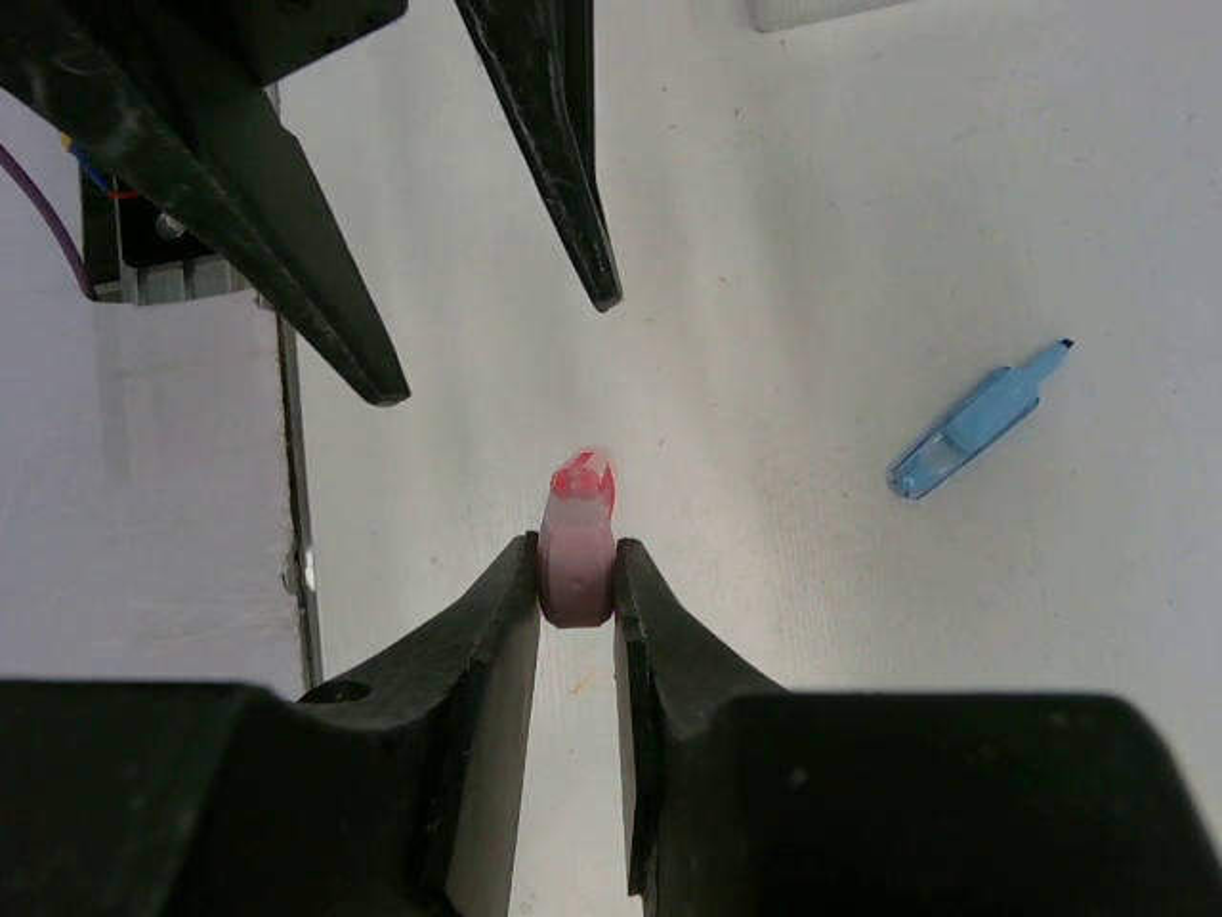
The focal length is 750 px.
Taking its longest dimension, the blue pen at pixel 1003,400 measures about 11.8 centimetres.
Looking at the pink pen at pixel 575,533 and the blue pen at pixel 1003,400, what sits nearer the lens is the pink pen.
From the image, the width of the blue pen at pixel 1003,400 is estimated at 2.6 centimetres.
